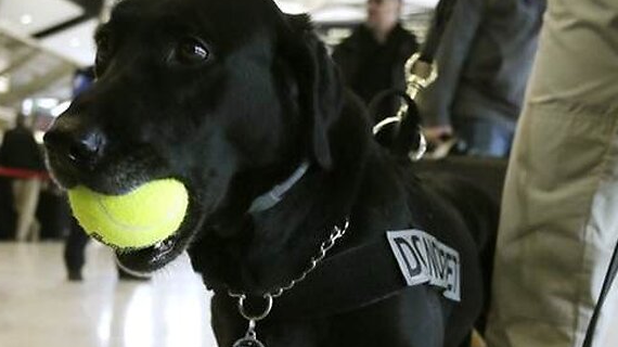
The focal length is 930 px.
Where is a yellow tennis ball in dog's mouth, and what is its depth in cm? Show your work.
Pixel: (132, 213)
Edge pixels: (75, 217), (184, 209)
Size in pixels = √((184 − 75)² + (217 − 209)²) = 109 px
Real size ≈ 6.9 cm
Distance from the camera = focal length × real size ÷ size in pixels = 930 × 6.9 ÷ 109 = 58.9 cm
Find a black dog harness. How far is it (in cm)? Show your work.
Pixel: (342, 279)
Edge pixels: (239, 311), (452, 247)
Size in pixels = √((452 − 239)² + (311 − 247)²) = 222 px
Real size ≈ 16.2 cm
Distance from the camera = focal length × real size ÷ size in pixels = 930 × 16.2 ÷ 222 = 67.9 cm
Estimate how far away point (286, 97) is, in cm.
65.6
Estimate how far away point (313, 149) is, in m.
0.65
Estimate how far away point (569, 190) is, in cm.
82.3
